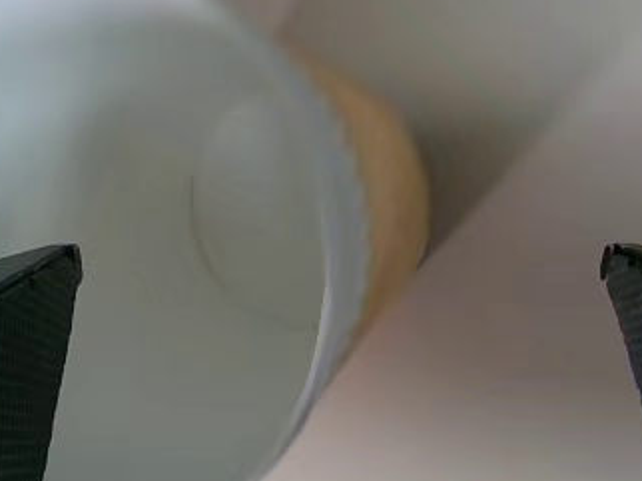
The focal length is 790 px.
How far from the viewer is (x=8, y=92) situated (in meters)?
0.113

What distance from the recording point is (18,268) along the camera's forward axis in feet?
0.281

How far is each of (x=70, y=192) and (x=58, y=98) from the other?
2.1cm

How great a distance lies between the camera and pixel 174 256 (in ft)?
0.538

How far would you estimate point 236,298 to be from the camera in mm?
166

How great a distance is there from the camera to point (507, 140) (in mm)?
157

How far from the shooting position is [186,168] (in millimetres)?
164

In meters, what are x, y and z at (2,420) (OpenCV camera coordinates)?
(-0.031, 0.017, 0.074)

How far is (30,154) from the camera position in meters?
0.124

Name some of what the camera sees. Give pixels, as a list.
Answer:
- paper cup (120, 230)

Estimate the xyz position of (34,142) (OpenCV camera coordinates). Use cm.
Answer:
(-4.7, -1.6, 12.4)

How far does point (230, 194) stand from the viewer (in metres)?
0.166
